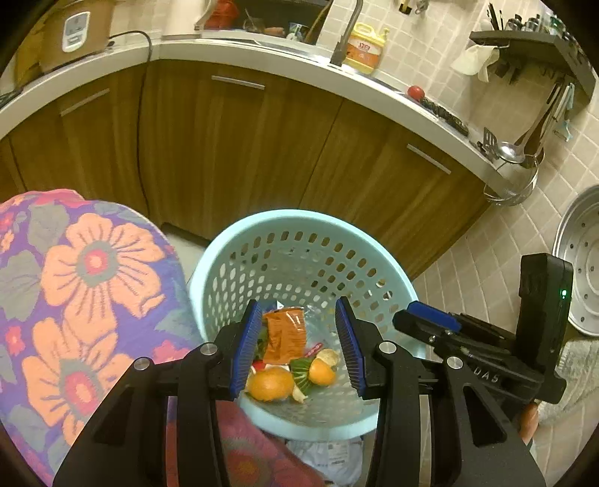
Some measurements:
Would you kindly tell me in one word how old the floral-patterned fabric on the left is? Unknown
Between the surface at x=253, y=122 and the orange snack wrapper seen at x=286, y=333, how far is it? Answer in centimetres. My estimate is 48.5 cm.
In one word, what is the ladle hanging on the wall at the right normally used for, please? Serving
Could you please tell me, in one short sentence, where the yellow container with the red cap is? The yellow container is on the countertop, next to the faucet.
Is it the case that the light blue perforated basket seen at x=299, y=224 lies farther from the camera than the countertop seen at x=261, y=56? No.
In terms of distance from the camera, does the surface at x=253, y=122 exceed the orange snack wrapper seen at x=286, y=333? Yes.
